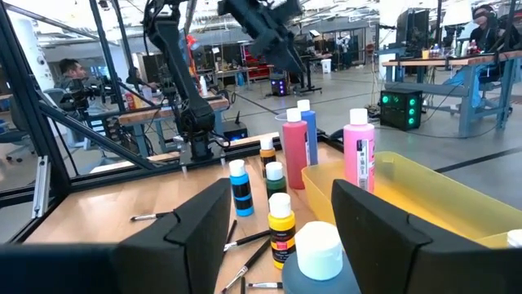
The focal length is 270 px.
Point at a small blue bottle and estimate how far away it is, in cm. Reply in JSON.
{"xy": [241, 194], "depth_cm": 46.6}
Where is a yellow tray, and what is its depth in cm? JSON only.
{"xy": [422, 192], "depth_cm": 43.7}
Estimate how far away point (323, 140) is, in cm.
80.6
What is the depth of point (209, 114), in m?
0.720
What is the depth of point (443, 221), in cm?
39.3
